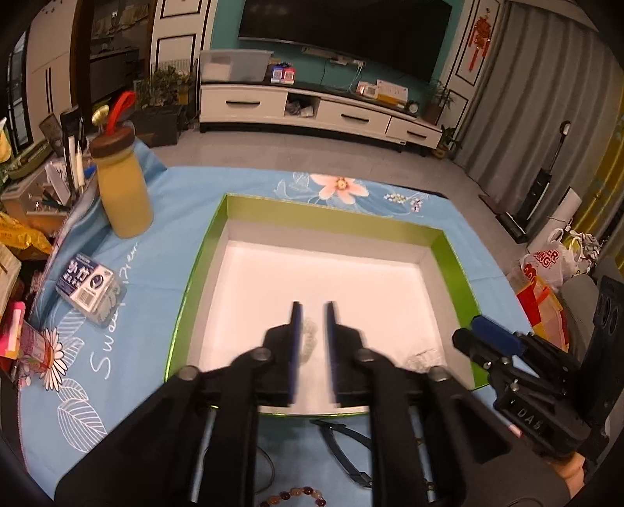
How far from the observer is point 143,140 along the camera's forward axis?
1.20 m

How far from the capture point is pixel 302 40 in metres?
1.30

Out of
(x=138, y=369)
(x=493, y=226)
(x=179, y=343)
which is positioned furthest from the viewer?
(x=493, y=226)

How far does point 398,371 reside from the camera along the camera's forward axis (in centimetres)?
6.5

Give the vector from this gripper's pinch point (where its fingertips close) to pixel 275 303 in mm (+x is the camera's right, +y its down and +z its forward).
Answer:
(-39, 25, 118)

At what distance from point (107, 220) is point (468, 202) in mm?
2146

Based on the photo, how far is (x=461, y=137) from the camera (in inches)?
83.56

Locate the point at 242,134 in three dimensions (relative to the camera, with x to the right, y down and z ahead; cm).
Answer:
(-50.7, -81.6, 155.5)

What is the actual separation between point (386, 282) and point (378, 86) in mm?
2045

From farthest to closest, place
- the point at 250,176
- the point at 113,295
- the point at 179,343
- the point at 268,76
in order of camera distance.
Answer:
the point at 268,76
the point at 250,176
the point at 113,295
the point at 179,343

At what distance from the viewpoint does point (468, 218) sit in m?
1.46

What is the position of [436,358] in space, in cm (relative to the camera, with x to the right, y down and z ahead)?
(14.6, 13.1, 23.3)

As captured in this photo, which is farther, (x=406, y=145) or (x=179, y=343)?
(x=406, y=145)

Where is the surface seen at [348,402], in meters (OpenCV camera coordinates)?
(0.012, 0.049, 0.063)

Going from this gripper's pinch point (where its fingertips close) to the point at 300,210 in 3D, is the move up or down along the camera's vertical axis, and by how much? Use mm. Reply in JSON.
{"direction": "up", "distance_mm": 75}

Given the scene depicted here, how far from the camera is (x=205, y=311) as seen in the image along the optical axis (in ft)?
0.68

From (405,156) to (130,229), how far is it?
7.160 ft

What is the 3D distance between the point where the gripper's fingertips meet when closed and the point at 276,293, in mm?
133

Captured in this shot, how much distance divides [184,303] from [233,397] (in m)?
0.12

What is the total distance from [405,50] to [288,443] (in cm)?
237.3

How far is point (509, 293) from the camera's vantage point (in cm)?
34.2

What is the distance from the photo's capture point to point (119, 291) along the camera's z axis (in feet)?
0.66

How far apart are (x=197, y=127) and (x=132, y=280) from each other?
5.681ft

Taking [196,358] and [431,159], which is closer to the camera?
[196,358]

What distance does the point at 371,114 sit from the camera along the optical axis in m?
1.62

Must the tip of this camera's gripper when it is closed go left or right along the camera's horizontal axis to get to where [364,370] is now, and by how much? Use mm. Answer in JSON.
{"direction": "right", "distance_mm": 18}
